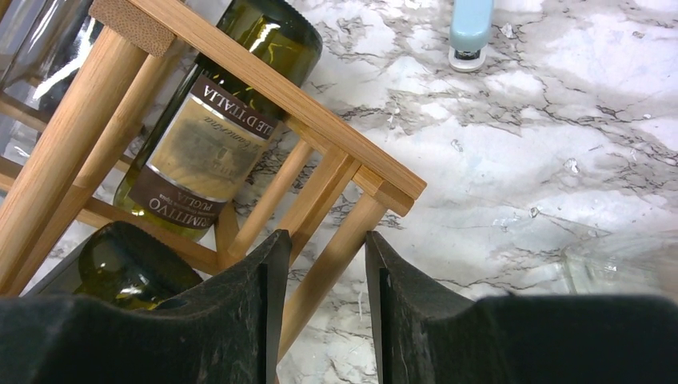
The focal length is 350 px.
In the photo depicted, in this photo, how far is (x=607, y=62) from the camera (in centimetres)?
26.1

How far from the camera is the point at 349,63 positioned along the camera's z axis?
0.325 m

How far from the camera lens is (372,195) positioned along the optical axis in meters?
0.140

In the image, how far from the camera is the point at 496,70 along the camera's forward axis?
28.5cm

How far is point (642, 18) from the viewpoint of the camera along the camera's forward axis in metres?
0.257

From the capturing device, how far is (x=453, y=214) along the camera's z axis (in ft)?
0.937

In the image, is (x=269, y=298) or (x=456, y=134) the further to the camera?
(x=456, y=134)

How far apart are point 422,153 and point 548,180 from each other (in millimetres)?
99

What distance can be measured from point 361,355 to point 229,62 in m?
0.269

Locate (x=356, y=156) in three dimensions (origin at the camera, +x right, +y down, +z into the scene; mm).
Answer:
(6, -14, 132)

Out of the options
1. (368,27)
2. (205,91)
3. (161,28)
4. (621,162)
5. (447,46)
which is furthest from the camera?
(368,27)

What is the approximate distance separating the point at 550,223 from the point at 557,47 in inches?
5.50

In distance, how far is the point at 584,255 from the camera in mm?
254

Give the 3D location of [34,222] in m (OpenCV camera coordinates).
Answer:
(-0.099, 0.009, 0.111)

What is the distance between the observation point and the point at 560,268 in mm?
258

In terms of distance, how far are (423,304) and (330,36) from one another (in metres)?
0.317

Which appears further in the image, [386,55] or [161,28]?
[386,55]

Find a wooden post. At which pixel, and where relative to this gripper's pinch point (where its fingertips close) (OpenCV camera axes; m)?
(331, 261), offset (0.001, 0.010, 0.002)

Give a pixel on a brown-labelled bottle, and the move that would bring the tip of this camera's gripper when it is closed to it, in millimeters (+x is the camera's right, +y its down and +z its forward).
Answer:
(212,140), offset (-83, -56, 89)
